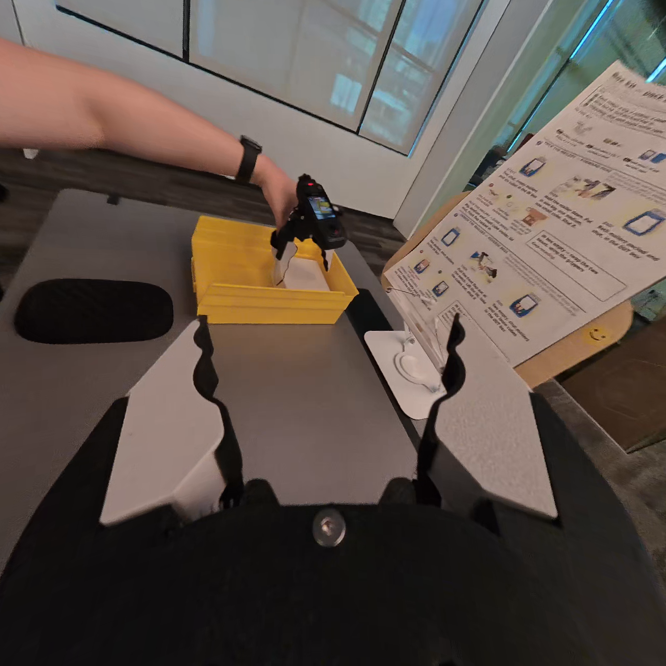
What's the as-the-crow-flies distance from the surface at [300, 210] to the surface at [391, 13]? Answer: 10.2 feet
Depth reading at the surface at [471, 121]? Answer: 9.1 feet
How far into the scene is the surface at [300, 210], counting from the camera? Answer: 1.5 feet
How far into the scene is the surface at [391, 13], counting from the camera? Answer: 7.6 feet
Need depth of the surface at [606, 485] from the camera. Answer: 0.2 feet
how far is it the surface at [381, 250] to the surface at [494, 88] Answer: 5.7 feet
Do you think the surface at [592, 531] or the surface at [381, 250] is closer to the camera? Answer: The surface at [592, 531]
